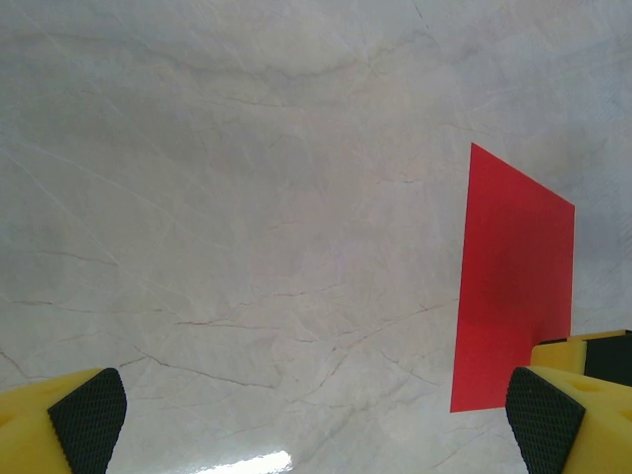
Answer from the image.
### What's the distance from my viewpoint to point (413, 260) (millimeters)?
~242 mm

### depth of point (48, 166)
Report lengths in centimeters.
~13.1 cm

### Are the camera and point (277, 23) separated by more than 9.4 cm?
yes

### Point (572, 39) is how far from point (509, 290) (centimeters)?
~29.7 cm

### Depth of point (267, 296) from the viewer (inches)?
~7.1 in

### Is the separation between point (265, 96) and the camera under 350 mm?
yes

